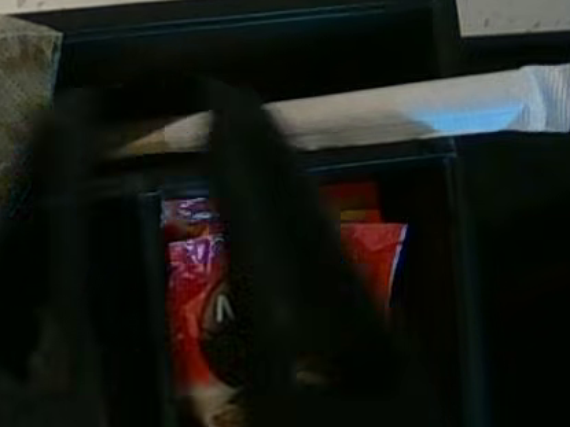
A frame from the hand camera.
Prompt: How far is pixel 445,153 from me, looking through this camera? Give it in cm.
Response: 22.0 centimetres.

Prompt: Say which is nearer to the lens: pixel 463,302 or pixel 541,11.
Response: Pixel 463,302.

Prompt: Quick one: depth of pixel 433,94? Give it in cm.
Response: 21.0 centimetres.

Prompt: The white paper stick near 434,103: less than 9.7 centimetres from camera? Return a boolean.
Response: False

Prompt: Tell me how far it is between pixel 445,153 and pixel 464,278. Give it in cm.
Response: 3.2 centimetres.

